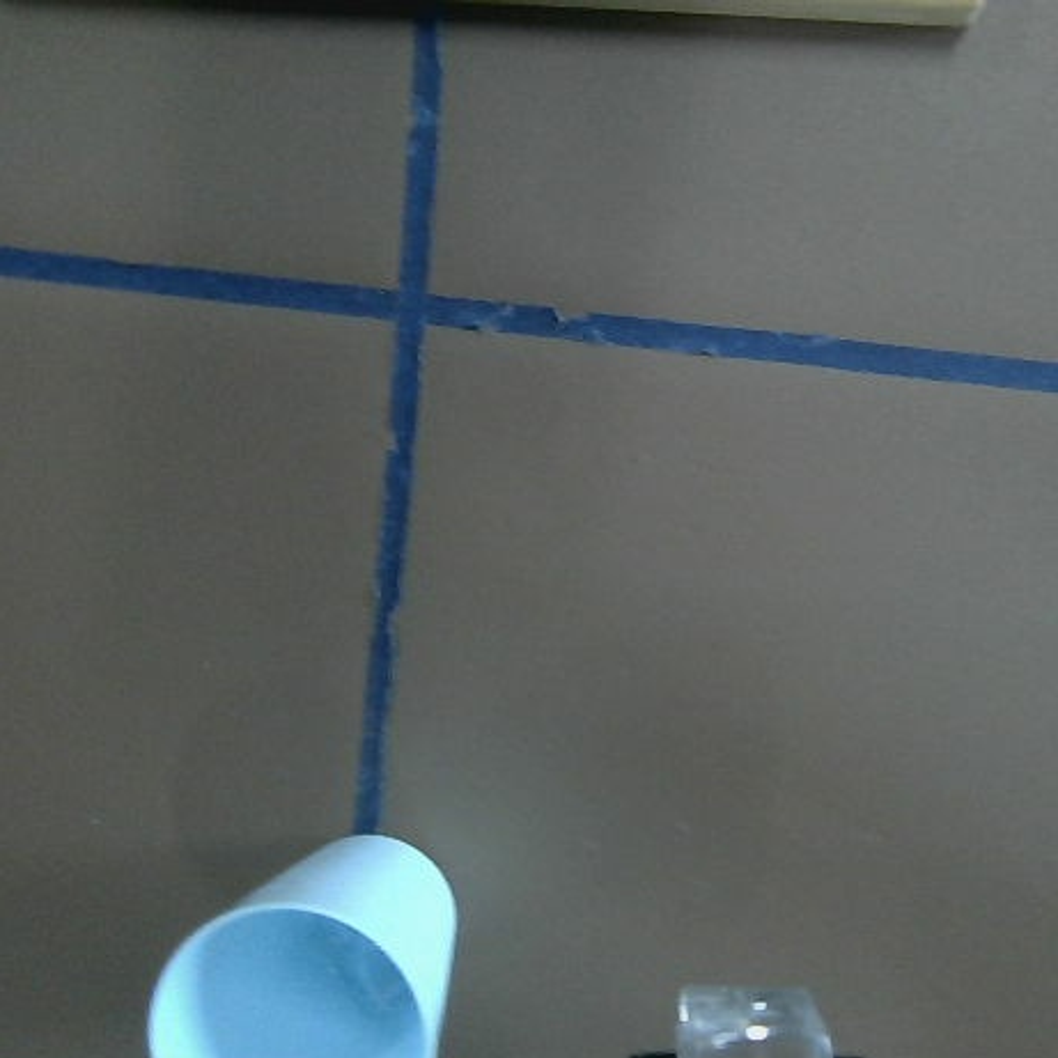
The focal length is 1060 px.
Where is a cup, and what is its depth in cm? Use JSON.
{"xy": [306, 997], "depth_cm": 34.7}
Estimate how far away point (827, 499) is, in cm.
34.9
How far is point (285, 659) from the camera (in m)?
0.359
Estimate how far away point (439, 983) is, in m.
0.308
